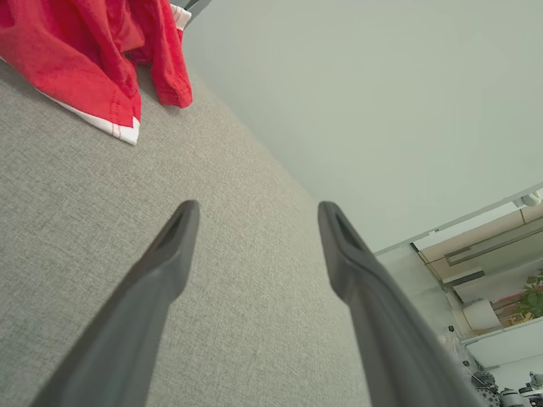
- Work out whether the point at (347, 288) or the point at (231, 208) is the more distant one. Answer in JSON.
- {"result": "point at (231, 208)"}
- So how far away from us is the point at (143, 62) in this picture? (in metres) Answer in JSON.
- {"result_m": 0.239}
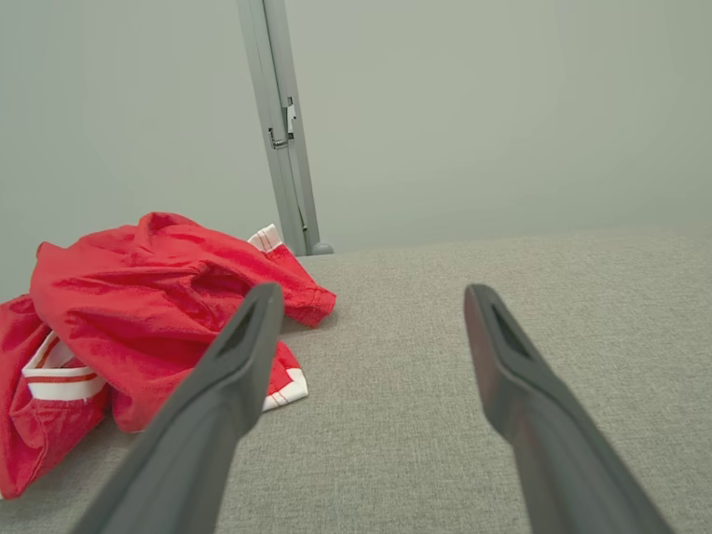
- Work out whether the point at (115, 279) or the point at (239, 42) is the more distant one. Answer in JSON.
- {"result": "point at (239, 42)"}
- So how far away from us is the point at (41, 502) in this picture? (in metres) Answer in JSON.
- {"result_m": 0.234}
